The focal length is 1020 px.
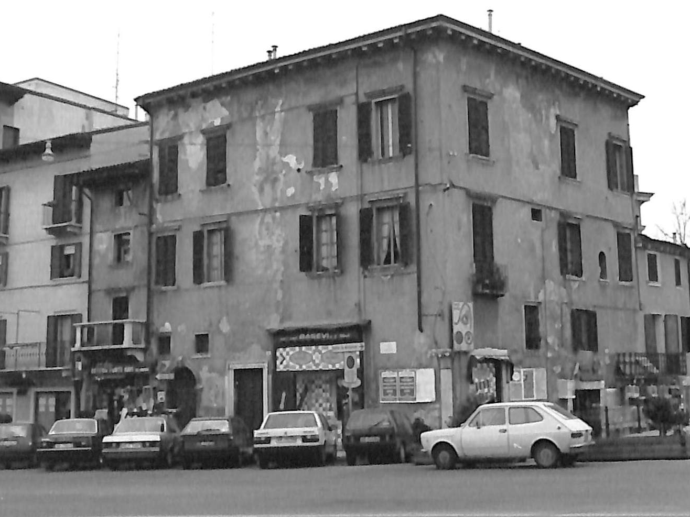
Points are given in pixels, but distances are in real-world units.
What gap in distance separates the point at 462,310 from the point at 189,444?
26.7ft

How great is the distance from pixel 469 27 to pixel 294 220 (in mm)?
7784

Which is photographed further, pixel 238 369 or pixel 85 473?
pixel 238 369

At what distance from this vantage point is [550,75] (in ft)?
107

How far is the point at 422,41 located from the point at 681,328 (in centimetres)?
1829

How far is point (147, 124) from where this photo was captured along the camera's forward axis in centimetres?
3632

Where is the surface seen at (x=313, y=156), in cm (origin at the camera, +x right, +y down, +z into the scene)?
(-96, -311, 3110)

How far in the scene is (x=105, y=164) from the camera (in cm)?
3686

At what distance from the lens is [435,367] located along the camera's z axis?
1102 inches

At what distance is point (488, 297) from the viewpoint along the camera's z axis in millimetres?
29285

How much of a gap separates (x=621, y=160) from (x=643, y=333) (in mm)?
6139

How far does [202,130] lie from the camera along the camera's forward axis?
1332 inches

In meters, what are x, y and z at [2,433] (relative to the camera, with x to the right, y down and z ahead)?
(-9.16, 4.69, 27.94)

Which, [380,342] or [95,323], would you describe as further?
[95,323]

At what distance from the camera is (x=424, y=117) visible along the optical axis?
29.0 meters

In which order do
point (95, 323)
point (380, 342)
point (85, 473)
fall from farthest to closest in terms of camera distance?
point (95, 323) → point (380, 342) → point (85, 473)

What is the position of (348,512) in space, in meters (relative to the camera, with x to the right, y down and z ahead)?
(0.05, 3.05, 12.44)

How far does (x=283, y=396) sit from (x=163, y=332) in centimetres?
549

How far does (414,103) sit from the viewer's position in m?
29.1

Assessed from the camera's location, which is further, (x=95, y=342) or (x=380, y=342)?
(x=95, y=342)

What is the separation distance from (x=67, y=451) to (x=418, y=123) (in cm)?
1294

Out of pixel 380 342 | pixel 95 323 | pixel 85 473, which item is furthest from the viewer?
pixel 95 323

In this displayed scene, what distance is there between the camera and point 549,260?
31739 mm
